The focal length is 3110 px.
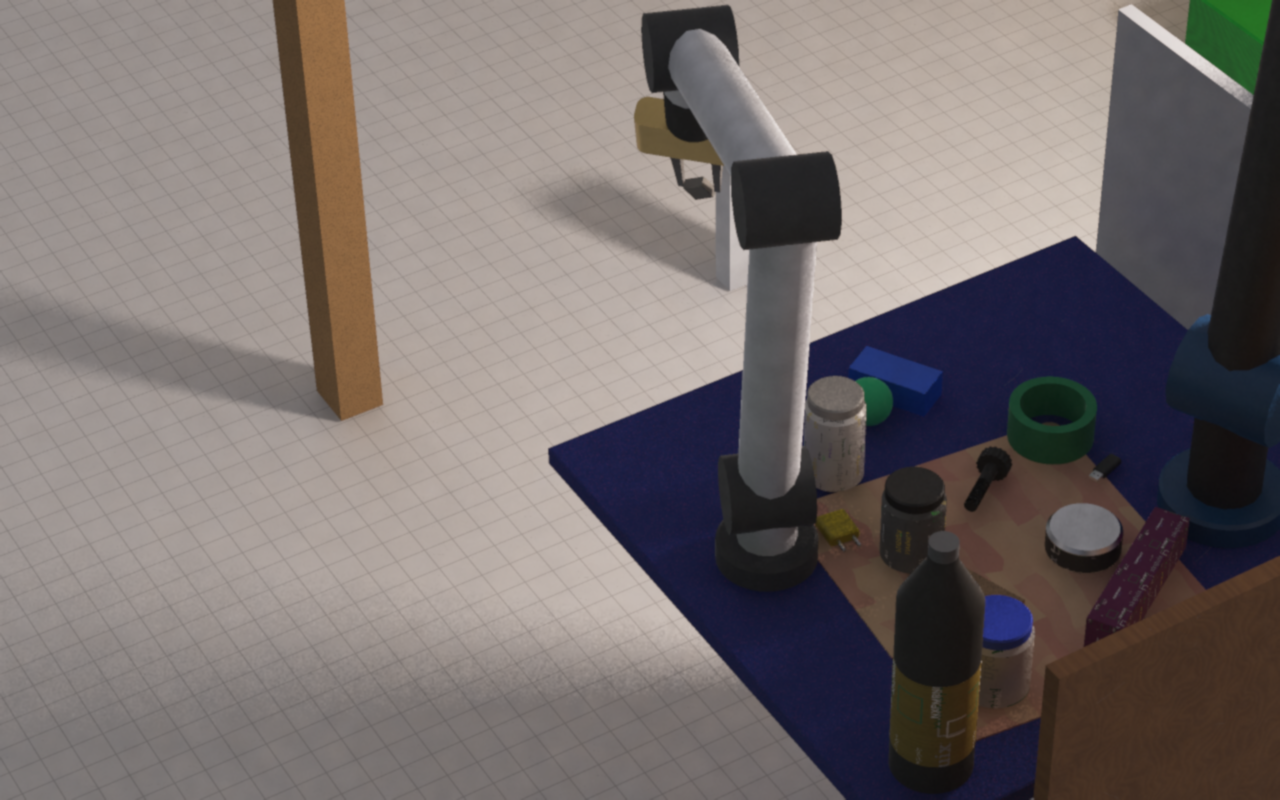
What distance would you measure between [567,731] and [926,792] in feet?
4.16

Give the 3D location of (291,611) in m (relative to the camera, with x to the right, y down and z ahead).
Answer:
(-0.514, 0.312, 4.576)

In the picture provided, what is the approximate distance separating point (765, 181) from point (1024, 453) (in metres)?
0.71

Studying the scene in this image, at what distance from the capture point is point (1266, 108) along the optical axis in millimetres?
3169

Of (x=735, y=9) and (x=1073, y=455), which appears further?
(x=735, y=9)

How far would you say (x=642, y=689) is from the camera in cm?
443.9

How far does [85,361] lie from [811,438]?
1891mm

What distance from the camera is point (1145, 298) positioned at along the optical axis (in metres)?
3.79

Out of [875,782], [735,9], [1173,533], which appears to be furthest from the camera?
[735,9]

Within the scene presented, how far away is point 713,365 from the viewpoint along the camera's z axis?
4991mm

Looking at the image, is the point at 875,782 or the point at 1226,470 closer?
the point at 875,782

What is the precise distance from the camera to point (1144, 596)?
3.34m

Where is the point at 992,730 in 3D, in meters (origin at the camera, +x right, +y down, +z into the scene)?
(0.368, 0.345, 3.242)

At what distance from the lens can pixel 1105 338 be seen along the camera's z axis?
3.74m

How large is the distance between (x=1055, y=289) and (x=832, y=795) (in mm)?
860

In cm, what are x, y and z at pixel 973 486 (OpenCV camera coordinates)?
(37.6, 9.8, 350.1)

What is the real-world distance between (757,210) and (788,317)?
0.551ft

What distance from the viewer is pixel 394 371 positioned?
499.5cm

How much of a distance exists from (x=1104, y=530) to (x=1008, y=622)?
10.03 inches

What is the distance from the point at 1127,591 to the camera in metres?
3.33

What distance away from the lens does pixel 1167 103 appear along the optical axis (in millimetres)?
3696

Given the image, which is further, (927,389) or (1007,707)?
(927,389)

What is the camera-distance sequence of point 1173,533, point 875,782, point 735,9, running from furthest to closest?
1. point 735,9
2. point 1173,533
3. point 875,782
